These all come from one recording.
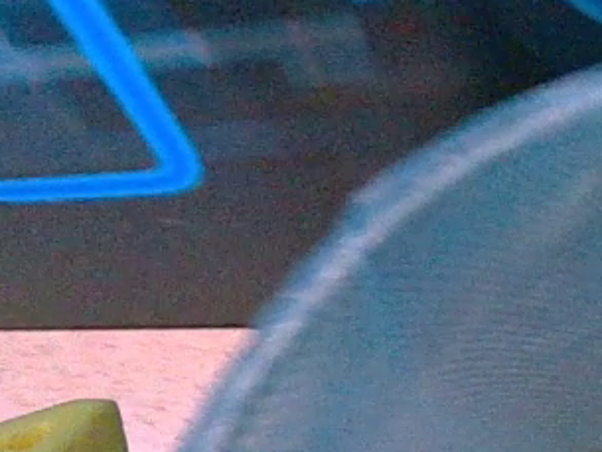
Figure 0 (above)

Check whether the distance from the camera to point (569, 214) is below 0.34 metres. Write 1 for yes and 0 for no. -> 1
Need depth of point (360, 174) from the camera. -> 0.331 metres.
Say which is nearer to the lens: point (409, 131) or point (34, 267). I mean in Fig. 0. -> Looks like point (409, 131).
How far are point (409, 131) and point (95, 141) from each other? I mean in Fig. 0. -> Around 0.136 metres, point to point.
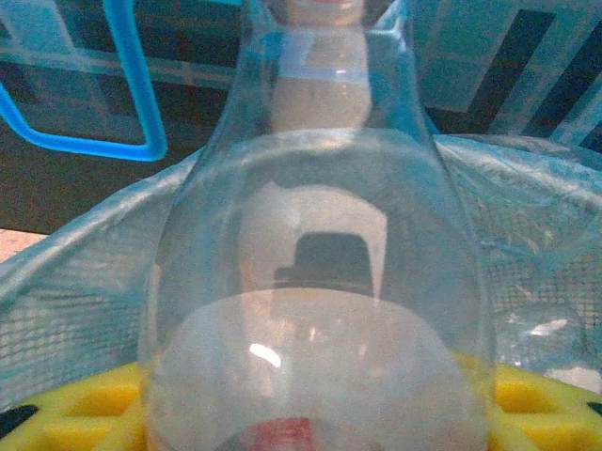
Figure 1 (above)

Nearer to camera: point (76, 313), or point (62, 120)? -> Looks like point (76, 313).
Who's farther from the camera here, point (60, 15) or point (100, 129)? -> That's point (100, 129).
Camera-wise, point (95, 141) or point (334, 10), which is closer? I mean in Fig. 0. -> Point (334, 10).
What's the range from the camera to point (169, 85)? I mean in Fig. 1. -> Roughly 0.254 metres.
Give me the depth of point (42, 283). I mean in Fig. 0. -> 0.465 metres from the camera.
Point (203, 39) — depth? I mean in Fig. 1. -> Point (203, 39) sits about 0.225 metres away.
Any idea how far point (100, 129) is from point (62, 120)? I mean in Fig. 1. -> It's about 0.029 metres.
